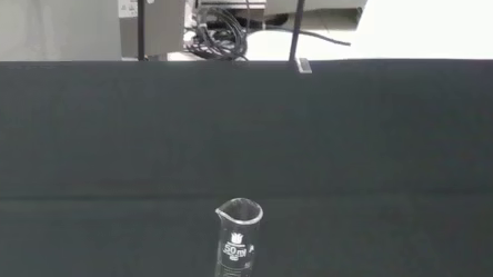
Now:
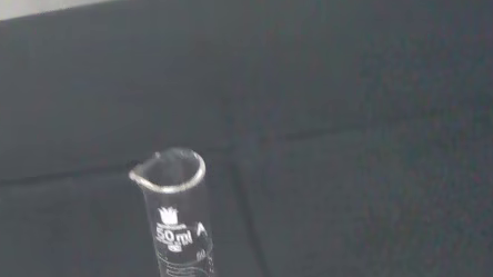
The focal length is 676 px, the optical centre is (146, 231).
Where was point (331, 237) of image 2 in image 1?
[301, 273]
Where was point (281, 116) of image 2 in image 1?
[269, 179]
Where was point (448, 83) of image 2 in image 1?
[390, 175]
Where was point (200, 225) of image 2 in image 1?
[252, 246]
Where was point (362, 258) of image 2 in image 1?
out of view
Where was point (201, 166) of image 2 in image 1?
[260, 212]
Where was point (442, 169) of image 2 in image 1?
[381, 236]
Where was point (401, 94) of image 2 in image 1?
[357, 177]
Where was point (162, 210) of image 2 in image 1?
[233, 234]
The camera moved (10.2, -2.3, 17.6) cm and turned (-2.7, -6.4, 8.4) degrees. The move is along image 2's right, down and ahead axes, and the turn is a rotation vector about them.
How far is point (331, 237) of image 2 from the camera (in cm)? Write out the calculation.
Same point in image 1: (301, 273)
Lens distortion: small
Corrected for the turn = (301, 273) rotated by (2.7, 6.4, -8.4) degrees = (385, 213)
Shift in x = 385 − 331 = 54 px
Pixels from centre = 385 − 146 = 239 px
Depth = (focal length × move right − pixels from centre × move ahead) ÷ shift = (676 × 10.2 − 239 × 17.6) ÷ 54 = (6895.2 − 4206.4) ÷ 54 = 2688.8 ÷ 54 = 49.8 cm
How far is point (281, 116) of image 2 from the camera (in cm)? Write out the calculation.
Same point in image 1: (269, 179)
Lens distortion: small
Corrected for the turn = (269, 179) rotated by (2.7, 6.4, -8.4) degrees = (338, 121)
Shift in x = 338 − 281 = 57 px
Pixels from centre = 338 − 146 = 192 px
Depth = (focal length × move right − pixels from centre × move ahead) ÷ shift = (676 × 10.2 − 192 × 17.6) ÷ 57 = (6895.2 − 3379.2) ÷ 57 = 3516 ÷ 57 = 61.7 cm
